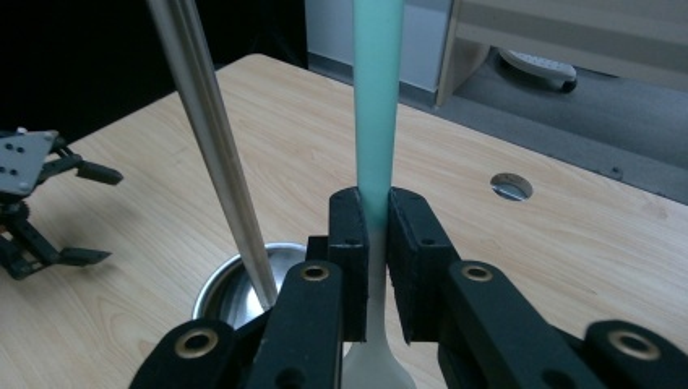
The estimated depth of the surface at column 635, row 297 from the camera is 0.329 metres.
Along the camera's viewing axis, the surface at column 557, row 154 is 1.408 metres out.
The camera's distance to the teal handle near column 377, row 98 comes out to 0.081 metres.
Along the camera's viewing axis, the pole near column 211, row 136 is 0.180 metres out.
